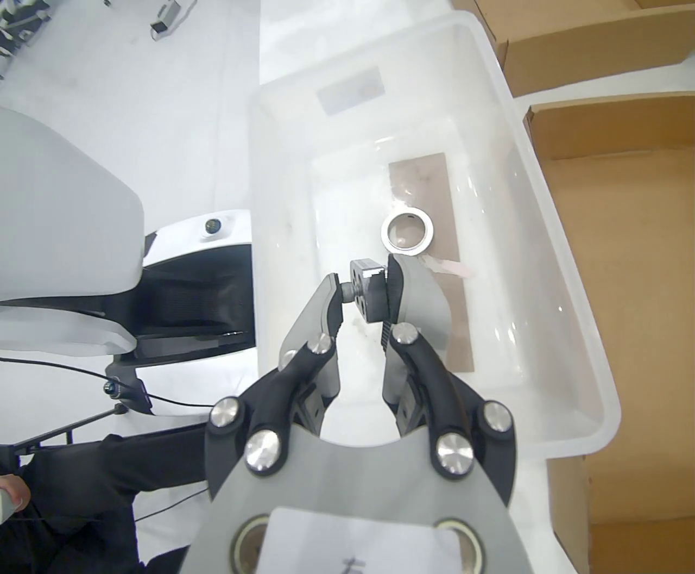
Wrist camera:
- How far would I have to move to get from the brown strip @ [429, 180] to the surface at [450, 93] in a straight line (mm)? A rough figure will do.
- About 86 mm
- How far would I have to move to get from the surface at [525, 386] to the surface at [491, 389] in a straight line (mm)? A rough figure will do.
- About 26 mm
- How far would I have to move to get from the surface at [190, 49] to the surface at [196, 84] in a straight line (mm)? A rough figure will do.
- About 315 mm
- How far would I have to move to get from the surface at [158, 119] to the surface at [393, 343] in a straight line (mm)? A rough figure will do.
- About 1925 mm
